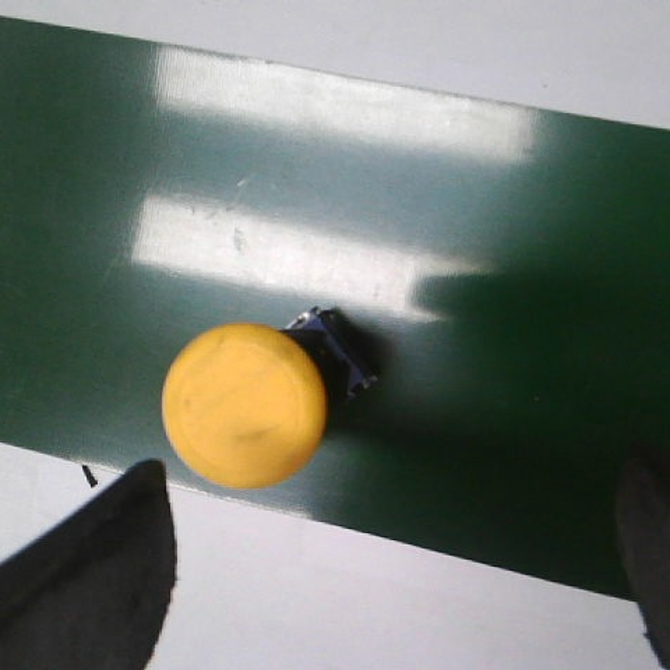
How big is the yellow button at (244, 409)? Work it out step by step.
Actual size ≈ 3.5 cm
Opposite edges: (244, 324), (244, 487)
Size in pixels = 487 - 324 = 163 px
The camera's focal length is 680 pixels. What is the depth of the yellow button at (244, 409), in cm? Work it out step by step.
Distance from the camera = focal length × actual size / size in pixels = 680 × 3.5 / 163 = 14.6 cm
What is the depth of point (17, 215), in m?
0.234
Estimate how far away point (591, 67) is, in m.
0.272
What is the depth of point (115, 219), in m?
0.228
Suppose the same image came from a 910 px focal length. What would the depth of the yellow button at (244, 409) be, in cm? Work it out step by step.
Distance from the camera = focal length × actual size / size in pixels = 910 × 3.5 / 163 = 19.5 cm
